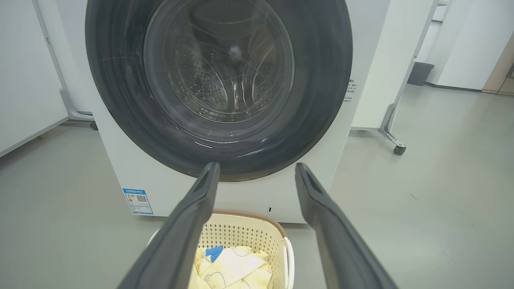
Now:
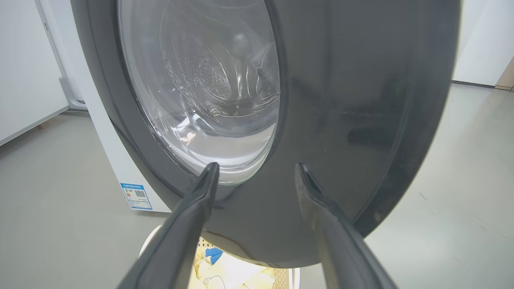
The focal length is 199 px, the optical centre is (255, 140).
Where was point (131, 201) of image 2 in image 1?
[133, 206]
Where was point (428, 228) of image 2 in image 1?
[418, 226]
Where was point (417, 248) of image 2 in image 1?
[408, 245]
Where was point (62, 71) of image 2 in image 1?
[63, 83]
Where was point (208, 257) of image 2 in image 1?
[208, 257]
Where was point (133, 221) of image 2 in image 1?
[134, 226]
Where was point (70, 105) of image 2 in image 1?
[69, 116]
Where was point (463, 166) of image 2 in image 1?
[452, 167]
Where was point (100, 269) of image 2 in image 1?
[104, 272]
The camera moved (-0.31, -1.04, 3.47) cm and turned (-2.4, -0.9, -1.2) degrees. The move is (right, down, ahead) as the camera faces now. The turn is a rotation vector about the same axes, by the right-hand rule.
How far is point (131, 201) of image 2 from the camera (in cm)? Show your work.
In image 1: (133, 206)
Lens distortion: small
With the camera's turn undone = (133, 206) rotated by (2.4, 0.9, 1.2) degrees = (138, 194)
Parallax in x = 138 - 131 = 7 px, too small to triangulate
Estimated depth ~ 56.6 cm
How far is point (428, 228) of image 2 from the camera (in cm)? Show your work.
In image 1: (418, 226)
Lens distortion: too large to triangulate
Estimated depth ~ 62.8 cm
